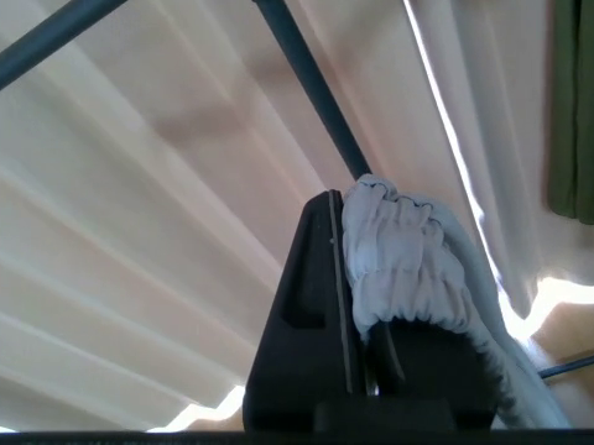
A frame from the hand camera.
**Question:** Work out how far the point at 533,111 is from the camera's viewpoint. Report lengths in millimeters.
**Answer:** 660 mm

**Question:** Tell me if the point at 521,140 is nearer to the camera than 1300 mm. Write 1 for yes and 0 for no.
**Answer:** 1

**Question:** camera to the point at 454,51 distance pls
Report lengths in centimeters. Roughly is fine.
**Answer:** 53 cm

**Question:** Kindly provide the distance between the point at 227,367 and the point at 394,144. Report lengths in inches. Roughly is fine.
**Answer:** 31 in

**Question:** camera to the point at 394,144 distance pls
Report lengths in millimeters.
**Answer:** 698 mm

